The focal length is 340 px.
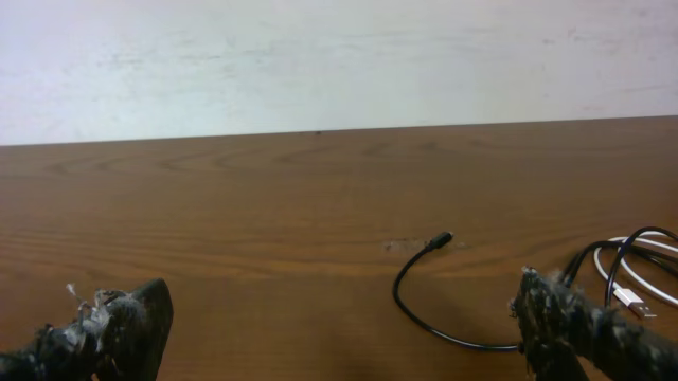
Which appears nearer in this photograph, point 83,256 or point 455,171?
point 83,256

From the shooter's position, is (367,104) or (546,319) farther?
(367,104)

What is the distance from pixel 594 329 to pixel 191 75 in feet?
2.041

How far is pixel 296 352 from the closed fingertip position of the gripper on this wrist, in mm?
192

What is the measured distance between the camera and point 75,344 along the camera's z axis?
6.3cm

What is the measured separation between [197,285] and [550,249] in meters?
0.340

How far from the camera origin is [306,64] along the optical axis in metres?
0.547

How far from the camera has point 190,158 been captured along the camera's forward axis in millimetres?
559

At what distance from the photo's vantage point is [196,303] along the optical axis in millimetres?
308

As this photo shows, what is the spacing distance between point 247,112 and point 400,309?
1.448ft

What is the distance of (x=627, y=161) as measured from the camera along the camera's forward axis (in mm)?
447

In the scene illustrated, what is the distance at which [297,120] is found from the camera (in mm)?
598

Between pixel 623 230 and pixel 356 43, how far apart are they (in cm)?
41.2

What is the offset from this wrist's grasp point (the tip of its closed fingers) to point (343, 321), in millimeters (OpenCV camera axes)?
(7, 74, 186)

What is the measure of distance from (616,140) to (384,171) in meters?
0.348

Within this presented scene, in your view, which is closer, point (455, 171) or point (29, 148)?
point (455, 171)

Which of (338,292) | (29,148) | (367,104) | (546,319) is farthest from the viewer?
(29,148)

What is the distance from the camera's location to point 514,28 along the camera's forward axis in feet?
1.631

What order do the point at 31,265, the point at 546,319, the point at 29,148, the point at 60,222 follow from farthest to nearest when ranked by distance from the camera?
the point at 29,148 > the point at 60,222 > the point at 31,265 > the point at 546,319

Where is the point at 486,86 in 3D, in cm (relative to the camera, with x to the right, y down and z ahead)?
(23.9, -16.3, 54.3)

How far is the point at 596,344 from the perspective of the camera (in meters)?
0.066

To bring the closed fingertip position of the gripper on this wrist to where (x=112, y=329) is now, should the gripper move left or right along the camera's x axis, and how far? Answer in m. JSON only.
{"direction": "left", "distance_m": 0.046}

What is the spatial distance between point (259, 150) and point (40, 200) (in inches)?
12.31

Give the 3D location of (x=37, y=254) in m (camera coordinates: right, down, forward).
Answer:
(-0.335, 0.074, 0.382)

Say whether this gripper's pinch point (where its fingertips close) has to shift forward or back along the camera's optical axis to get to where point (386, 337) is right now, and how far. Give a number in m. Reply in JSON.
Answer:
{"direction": "forward", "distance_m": 0.172}

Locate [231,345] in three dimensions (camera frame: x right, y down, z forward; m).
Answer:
(-0.082, 0.124, 0.270)

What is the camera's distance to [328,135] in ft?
1.931
